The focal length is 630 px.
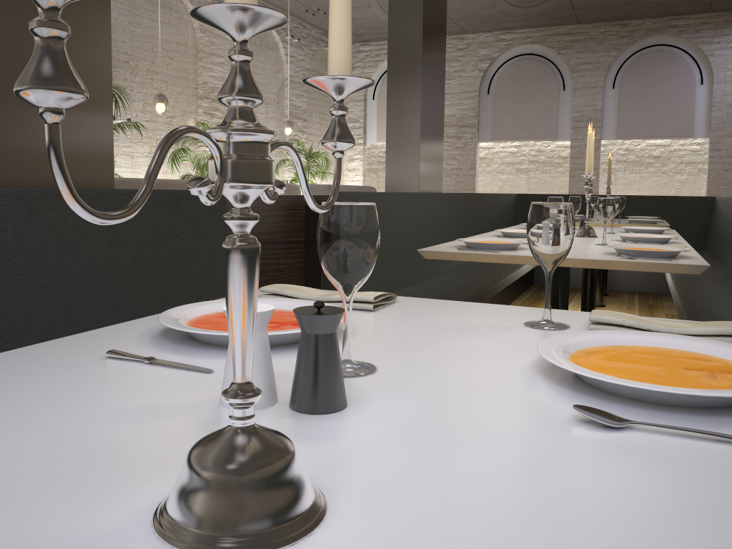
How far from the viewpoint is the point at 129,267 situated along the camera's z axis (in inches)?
68.8

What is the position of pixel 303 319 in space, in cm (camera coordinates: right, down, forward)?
(-7, 8, 70)

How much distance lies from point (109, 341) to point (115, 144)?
6496 millimetres

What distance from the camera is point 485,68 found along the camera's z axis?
11.4 metres

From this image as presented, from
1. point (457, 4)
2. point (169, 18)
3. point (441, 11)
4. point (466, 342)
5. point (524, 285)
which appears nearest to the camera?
point (466, 342)

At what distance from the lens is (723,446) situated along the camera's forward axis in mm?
624

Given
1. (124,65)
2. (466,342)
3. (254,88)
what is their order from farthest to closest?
1. (124,65)
2. (466,342)
3. (254,88)

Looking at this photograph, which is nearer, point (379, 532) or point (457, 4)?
point (379, 532)

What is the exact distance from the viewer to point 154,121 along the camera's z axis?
7.47 m

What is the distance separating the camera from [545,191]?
41.2 feet

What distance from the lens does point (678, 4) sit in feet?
31.2

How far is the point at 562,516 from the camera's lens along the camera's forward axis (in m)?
0.48

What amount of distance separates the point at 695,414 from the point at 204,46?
843 centimetres

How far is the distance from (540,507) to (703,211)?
696 cm

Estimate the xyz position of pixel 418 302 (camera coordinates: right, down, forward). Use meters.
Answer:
(0.12, 0.12, 1.42)

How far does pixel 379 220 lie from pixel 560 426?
2.79m

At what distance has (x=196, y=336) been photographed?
3.30ft

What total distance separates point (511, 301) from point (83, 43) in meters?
4.48

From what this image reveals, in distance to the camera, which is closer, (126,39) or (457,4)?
(126,39)

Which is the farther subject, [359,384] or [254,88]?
[359,384]

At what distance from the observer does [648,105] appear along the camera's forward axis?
10455 millimetres

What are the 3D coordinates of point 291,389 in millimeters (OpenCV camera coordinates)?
(-92, 175, 780)

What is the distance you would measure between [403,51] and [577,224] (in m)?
2.12
